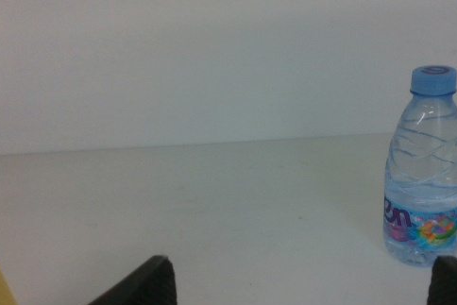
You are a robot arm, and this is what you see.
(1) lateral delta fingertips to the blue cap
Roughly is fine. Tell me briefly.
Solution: Approximately 10 centimetres to the right.
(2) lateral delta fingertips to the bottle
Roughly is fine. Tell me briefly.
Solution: Approximately 11 centimetres to the right.
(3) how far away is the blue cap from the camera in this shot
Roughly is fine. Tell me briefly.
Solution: Maybe 31 centimetres.
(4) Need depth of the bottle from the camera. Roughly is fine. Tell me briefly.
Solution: 33 centimetres, roughly.
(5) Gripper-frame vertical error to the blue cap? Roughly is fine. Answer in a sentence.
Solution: Moving 3 centimetres up aligns it.
